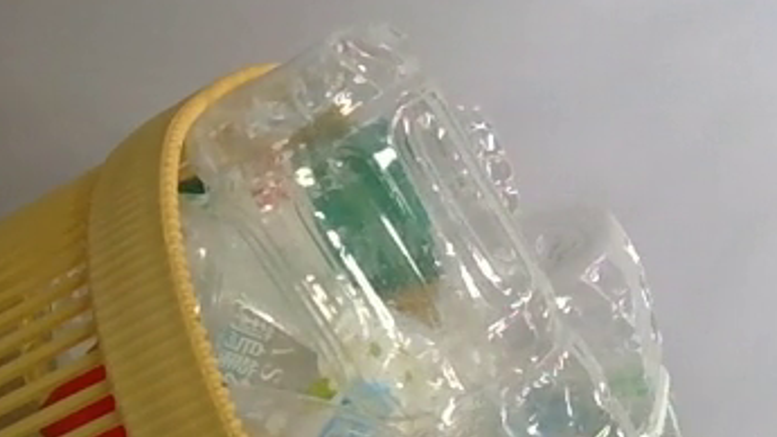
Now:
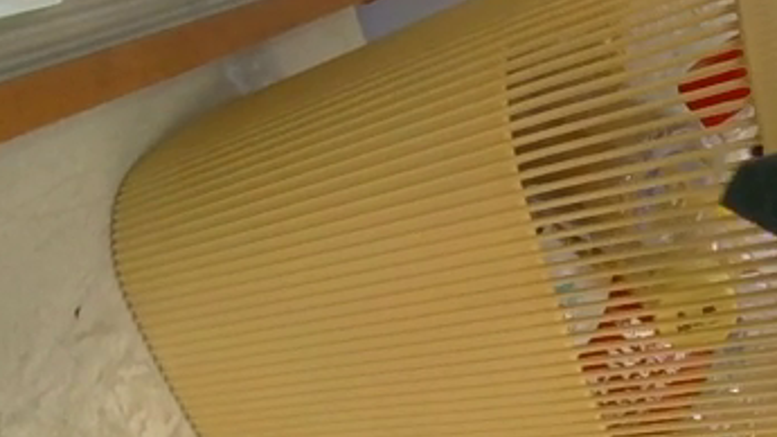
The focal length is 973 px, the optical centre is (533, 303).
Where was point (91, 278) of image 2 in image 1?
out of view
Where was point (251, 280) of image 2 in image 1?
out of view
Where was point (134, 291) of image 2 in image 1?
out of view
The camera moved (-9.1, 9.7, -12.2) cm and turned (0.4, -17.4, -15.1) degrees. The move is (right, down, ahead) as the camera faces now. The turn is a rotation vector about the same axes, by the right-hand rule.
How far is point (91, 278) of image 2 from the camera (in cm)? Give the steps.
In image 1: out of view, so can't triangulate
Depth by eye ≈ 40.4 cm
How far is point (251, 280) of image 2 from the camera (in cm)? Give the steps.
In image 1: out of view, so can't triangulate
Depth by eye ≈ 40.3 cm
